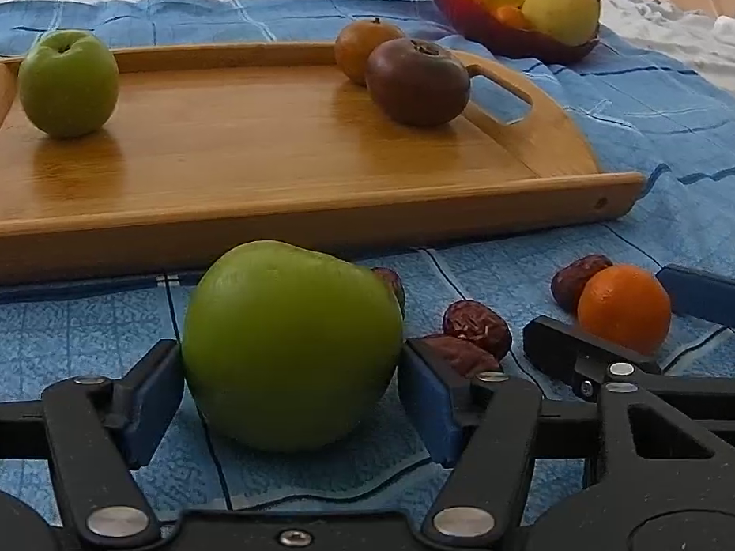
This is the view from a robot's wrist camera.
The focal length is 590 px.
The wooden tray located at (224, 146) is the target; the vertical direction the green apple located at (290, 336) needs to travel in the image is up.
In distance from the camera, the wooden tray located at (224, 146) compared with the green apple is farther.
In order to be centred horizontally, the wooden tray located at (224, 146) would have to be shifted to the right.
